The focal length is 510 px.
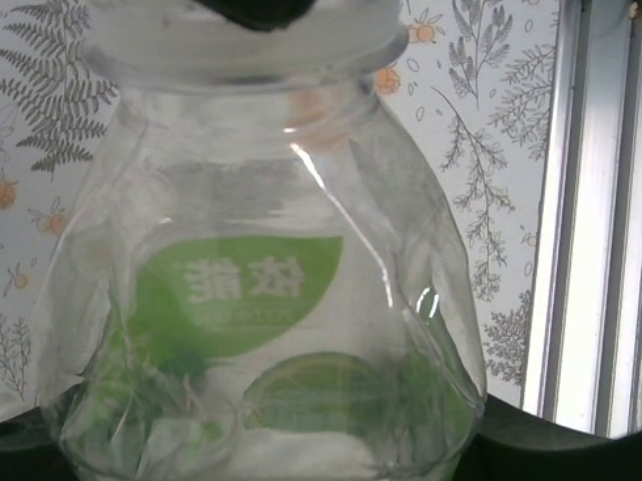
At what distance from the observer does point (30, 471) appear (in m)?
0.052

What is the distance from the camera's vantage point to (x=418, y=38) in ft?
1.071

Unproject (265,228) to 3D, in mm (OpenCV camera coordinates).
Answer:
(-36, -7, 330)

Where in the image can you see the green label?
[237, 308]

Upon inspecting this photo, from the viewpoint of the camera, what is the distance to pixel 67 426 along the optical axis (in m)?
0.073

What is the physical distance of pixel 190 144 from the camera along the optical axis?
33.0 cm

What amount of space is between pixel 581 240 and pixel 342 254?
138mm

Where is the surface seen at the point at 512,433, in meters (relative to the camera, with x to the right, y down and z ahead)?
(0.027, 0.027, 0.072)

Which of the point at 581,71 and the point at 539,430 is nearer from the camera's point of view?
the point at 539,430

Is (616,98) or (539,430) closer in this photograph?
(539,430)

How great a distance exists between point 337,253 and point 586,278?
0.144 m

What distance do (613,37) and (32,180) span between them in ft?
1.206

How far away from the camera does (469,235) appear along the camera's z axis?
0.309m

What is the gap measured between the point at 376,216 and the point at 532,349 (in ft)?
0.386

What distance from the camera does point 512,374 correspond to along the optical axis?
11.74 inches

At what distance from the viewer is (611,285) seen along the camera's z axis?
305 millimetres

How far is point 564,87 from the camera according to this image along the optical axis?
1.056 ft
